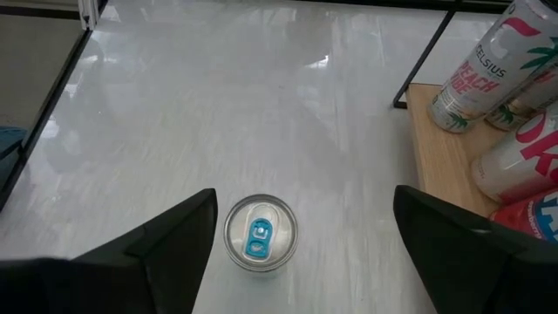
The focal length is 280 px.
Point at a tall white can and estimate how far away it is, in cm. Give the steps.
Pixel: (484, 71)
Endpoints: (474, 47), (523, 88)
Span in the image = √((523 − 474)² + (88 − 47)²) = 64 px
Real span ≈ 5.7 cm
Depth = focal length × real span / span in the image = 280 × 5.7 / 64 = 24.9 cm
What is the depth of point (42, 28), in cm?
47.7
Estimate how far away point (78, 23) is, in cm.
48.4
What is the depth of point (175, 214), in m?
0.08
